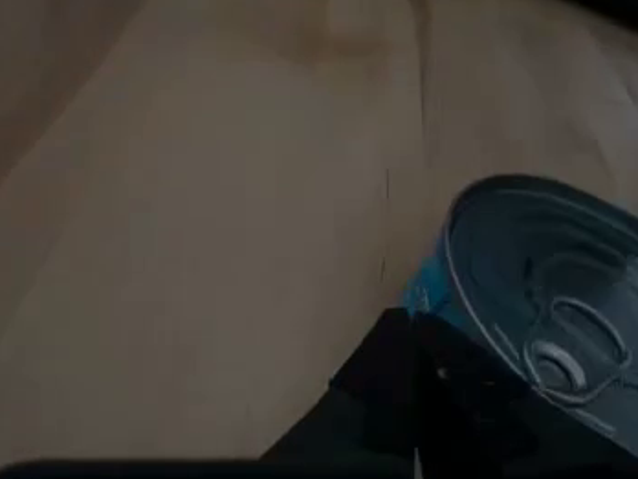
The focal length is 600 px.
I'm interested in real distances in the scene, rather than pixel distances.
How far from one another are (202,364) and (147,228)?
4.0cm

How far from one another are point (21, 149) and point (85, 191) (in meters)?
0.020

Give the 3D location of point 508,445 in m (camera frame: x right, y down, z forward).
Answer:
(0.020, 0.021, 0.060)

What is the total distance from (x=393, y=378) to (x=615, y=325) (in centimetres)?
7.4

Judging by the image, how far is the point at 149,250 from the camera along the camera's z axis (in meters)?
0.142

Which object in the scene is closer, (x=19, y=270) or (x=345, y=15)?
(x=19, y=270)

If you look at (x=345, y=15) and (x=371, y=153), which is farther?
(x=345, y=15)

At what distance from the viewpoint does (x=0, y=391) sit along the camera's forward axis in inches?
4.27

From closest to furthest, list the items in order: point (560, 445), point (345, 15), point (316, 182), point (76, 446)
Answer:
1. point (560, 445)
2. point (76, 446)
3. point (316, 182)
4. point (345, 15)

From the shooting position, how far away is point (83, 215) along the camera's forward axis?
0.471 ft

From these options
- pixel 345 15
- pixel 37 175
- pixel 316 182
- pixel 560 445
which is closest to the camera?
pixel 560 445

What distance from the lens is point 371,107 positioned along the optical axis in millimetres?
222

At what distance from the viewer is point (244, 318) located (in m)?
0.135

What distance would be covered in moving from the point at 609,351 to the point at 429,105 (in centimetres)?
14.2

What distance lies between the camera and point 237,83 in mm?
205

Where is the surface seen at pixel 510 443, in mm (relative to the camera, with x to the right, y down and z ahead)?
(20, 21, 61)

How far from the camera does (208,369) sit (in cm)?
12.3

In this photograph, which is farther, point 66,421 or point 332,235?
point 332,235

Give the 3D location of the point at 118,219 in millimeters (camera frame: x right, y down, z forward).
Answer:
(-47, -5, 146)

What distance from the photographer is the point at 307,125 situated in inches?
7.88

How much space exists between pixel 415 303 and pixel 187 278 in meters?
0.052

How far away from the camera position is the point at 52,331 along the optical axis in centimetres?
12.0

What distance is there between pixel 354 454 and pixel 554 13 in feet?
1.346
